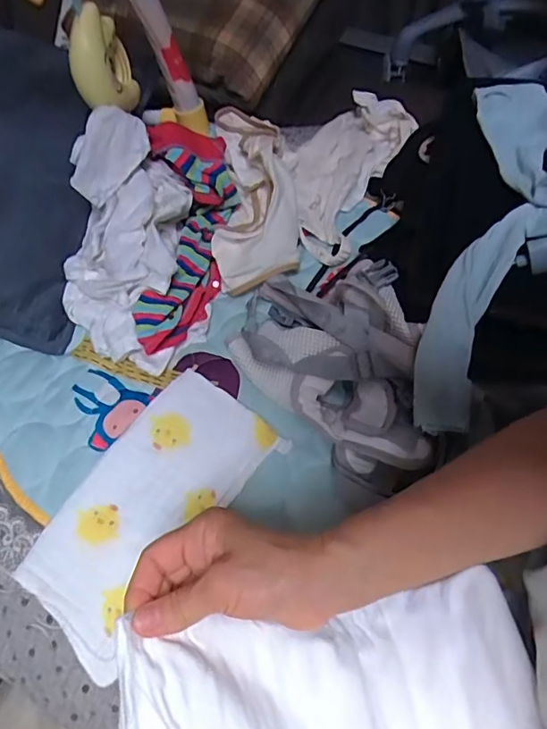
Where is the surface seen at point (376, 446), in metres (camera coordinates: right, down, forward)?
(0.098, 0.077, 0.504)

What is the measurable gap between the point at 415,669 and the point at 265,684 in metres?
0.106

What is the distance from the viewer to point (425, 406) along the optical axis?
487mm

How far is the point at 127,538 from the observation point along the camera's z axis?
0.483m

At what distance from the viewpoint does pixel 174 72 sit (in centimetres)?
66.4

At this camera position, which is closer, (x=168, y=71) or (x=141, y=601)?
(x=141, y=601)

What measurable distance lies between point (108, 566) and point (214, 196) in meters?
0.417

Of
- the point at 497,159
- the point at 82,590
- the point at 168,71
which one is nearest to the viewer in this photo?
the point at 82,590

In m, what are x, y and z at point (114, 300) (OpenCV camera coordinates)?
(-0.177, -0.071, 0.595)

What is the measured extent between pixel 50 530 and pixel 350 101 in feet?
2.332

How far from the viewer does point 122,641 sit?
30.9cm

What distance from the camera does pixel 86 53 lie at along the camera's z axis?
553 millimetres

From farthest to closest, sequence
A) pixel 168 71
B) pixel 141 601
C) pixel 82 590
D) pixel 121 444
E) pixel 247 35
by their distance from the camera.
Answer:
pixel 247 35 → pixel 168 71 → pixel 121 444 → pixel 82 590 → pixel 141 601

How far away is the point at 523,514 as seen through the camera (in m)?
0.336

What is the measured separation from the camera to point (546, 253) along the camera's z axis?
492 millimetres

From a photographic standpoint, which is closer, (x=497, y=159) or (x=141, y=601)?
(x=141, y=601)

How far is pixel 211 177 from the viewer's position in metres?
0.622

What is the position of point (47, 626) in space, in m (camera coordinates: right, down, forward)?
(-0.203, 0.236, 0.479)

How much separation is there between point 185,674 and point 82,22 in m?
0.594

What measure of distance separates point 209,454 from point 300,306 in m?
0.186

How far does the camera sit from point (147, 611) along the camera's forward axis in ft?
1.043

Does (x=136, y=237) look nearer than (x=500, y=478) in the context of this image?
No

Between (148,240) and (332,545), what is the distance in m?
0.398
